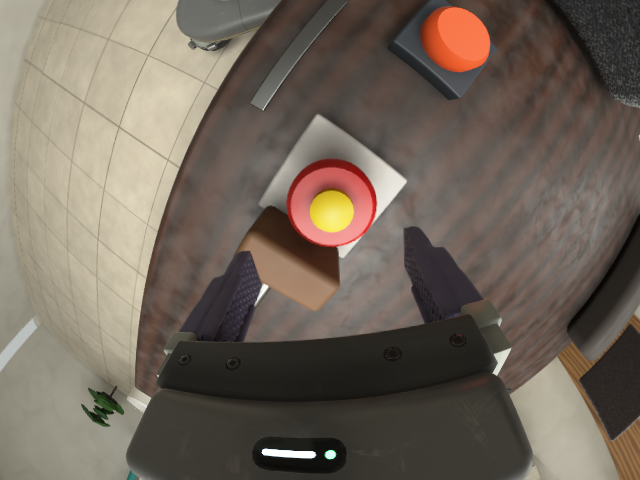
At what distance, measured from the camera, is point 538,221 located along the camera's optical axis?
10.71 inches

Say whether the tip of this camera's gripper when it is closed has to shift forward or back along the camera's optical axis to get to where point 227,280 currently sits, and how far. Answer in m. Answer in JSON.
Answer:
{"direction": "back", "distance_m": 0.030}

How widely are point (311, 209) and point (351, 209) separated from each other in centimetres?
3.2

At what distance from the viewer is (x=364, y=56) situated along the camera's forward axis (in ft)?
0.68

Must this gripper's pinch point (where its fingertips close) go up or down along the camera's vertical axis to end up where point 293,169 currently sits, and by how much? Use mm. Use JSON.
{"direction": "up", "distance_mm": 86}

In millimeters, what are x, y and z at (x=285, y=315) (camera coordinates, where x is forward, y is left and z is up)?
(359, 52, -114)

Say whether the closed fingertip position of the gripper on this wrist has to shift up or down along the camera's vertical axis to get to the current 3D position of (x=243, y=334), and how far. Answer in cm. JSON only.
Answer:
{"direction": "down", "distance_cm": 3.7}

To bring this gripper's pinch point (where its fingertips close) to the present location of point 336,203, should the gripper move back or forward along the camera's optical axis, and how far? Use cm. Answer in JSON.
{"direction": "forward", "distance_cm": 3.9}

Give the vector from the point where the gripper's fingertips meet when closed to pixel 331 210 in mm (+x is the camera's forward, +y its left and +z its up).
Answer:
(42, -4, 35)

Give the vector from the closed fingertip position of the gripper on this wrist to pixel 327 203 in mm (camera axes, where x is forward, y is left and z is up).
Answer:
(39, -1, 40)

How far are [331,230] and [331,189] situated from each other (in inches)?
1.34

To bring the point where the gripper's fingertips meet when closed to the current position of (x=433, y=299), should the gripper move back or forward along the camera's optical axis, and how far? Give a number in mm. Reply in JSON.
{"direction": "back", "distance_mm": 58}

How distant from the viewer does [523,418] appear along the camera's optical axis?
1.44 m

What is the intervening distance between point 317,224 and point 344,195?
0.03 m

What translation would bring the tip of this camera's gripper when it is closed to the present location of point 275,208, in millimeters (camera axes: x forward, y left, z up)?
(114, 54, 46)

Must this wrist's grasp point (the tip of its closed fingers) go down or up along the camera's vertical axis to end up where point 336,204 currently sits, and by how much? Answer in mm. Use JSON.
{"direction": "up", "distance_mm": 40}

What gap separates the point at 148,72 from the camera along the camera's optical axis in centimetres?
78.0

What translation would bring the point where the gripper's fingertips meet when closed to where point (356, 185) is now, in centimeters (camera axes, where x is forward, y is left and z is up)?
(4.6, -2.5, 5.7)

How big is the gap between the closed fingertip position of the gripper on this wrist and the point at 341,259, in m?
0.16

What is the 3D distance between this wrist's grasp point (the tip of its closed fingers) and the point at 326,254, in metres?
0.10
